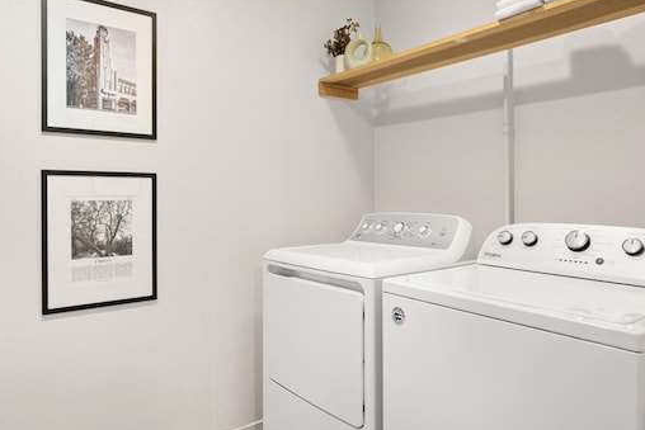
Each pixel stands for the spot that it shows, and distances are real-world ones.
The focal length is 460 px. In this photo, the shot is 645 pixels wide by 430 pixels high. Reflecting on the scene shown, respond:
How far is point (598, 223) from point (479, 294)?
0.85 meters

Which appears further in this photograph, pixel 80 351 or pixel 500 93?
pixel 500 93

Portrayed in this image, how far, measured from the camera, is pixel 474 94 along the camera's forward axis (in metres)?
2.22

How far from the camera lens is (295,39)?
2.31 metres

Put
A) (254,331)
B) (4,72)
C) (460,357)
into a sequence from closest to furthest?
(460,357) → (4,72) → (254,331)

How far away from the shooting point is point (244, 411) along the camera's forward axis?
7.18ft

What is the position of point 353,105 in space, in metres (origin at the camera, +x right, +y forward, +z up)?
(0.17, 2.58, 0.61)

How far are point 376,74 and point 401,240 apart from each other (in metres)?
0.82

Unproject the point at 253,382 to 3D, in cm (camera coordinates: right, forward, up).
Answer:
(-34, 222, -80)

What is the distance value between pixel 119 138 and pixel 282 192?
32.2 inches

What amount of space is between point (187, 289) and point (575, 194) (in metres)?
1.64

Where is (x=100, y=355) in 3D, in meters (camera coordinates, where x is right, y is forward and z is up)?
(-0.87, 1.76, -0.55)

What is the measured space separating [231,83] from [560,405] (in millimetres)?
1725

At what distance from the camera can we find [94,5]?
5.50ft

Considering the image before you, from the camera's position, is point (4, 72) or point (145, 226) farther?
point (145, 226)

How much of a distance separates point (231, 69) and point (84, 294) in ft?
3.80

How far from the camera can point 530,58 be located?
6.64ft

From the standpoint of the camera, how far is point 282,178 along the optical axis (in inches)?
89.9

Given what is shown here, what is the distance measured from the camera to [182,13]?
6.28 feet

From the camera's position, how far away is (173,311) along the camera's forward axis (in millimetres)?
1945

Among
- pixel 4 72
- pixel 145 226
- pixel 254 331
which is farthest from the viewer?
pixel 254 331

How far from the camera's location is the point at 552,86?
1.95 m

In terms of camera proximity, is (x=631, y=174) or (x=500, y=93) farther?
(x=500, y=93)
